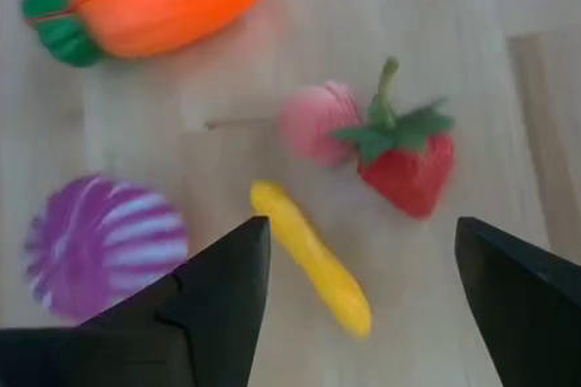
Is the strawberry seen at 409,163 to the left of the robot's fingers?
No
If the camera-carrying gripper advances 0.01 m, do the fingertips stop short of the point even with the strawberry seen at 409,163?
Yes
